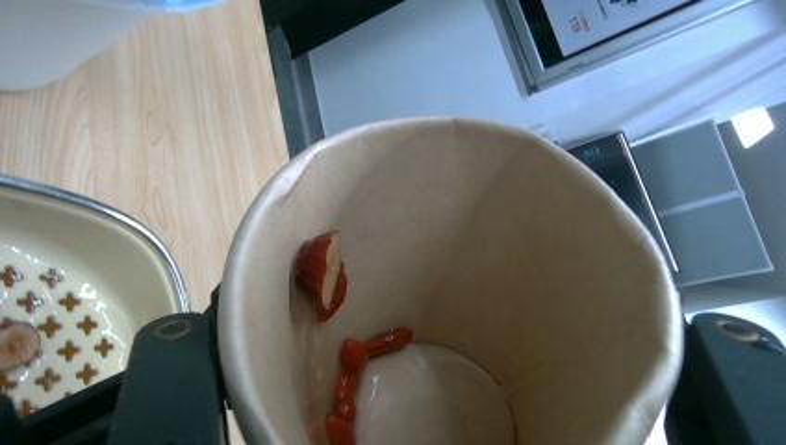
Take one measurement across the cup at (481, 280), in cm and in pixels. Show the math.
Actual span: about 7.7 cm
Edges: (223, 280), (671, 280)
Span in the image = 671 - 223 = 448 px
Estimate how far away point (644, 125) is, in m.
1.640
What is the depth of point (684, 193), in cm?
175.2
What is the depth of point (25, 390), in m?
0.137
